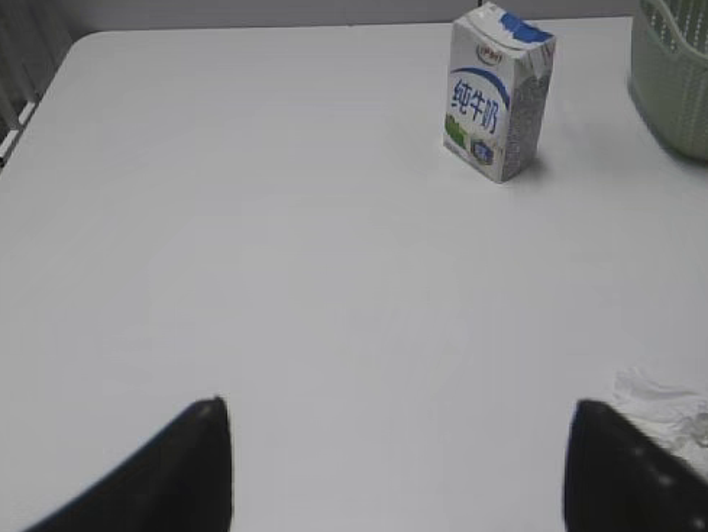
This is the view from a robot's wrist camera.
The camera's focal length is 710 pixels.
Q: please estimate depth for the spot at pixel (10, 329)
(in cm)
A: It's roughly 44.6cm from the lens.
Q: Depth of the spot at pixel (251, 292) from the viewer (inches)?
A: Somewhere near 18.0in.
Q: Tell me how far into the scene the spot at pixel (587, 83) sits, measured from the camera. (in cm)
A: Depth: 59.6cm.
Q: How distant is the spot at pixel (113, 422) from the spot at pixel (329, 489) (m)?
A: It's about 0.127m.
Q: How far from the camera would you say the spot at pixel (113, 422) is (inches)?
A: It's roughly 15.7in from the lens.
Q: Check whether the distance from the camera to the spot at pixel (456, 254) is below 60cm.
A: yes
